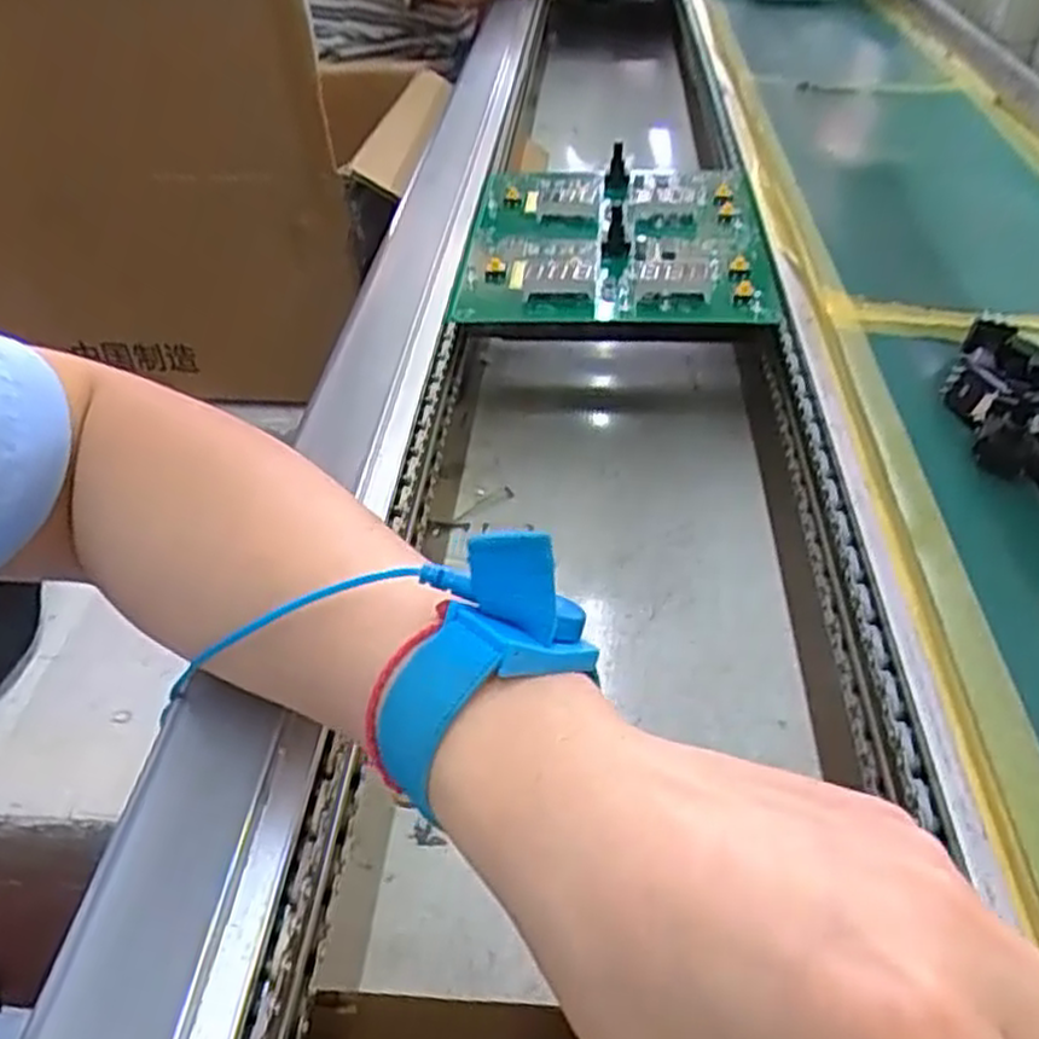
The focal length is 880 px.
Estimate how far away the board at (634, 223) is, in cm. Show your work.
Endpoints: (457, 285), (777, 285)
True span ≈ 18.7 cm
Apparent span = 777 - 457 = 320 px
Depth = focal length × true span / apparent span = 880 × 18.7 / 320 = 51.4 cm
